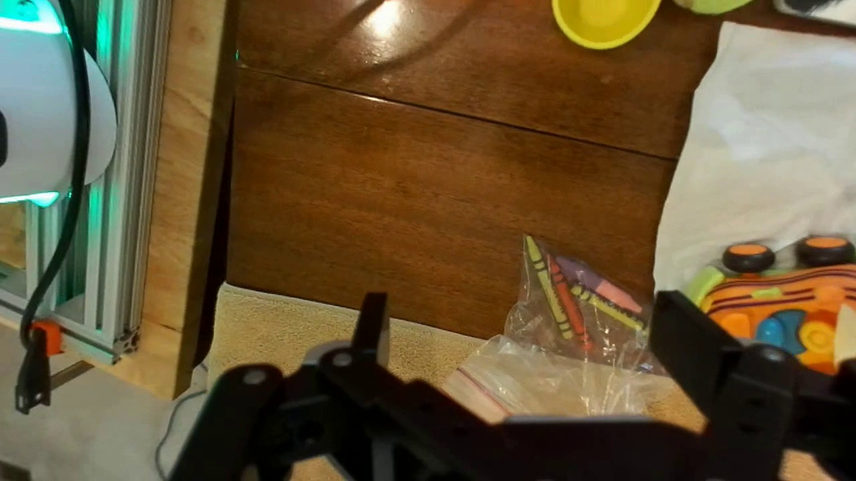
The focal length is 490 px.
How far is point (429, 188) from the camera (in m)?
0.36
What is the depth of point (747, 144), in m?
0.30
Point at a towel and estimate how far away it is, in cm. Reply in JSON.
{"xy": [269, 326], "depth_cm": 43.4}
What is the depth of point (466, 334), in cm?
39.3
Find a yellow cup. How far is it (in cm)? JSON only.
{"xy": [602, 24], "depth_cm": 28.7}
